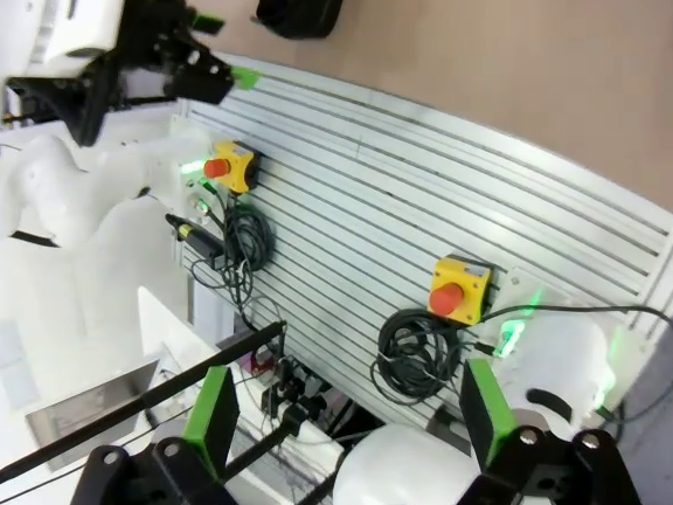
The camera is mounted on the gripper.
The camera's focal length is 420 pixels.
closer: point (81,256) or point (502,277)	Point (502,277)
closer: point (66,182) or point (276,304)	Point (66,182)
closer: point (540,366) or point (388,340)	Point (540,366)
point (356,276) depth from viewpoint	29.5 inches
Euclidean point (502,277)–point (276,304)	19.9 inches
